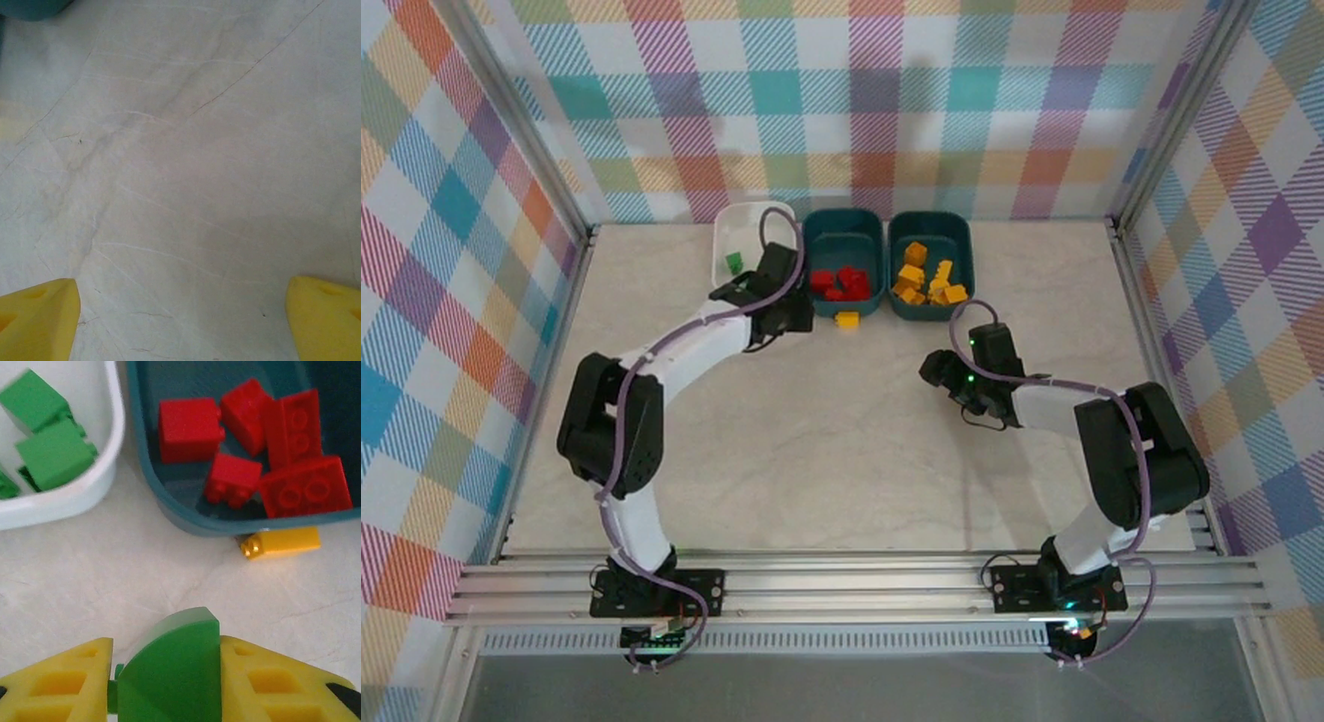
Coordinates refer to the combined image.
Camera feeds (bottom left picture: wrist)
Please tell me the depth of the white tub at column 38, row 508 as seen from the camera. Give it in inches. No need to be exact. Roughly 6 inches.
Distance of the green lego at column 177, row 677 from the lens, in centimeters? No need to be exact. Roughly 8 centimeters.
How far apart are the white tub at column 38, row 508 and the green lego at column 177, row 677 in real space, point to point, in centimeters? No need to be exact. Roughly 11 centimeters.
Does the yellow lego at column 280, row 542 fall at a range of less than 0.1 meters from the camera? Nope.
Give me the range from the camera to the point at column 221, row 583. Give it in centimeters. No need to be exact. Roughly 21 centimeters.
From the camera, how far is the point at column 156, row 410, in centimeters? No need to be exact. Roughly 24 centimeters.
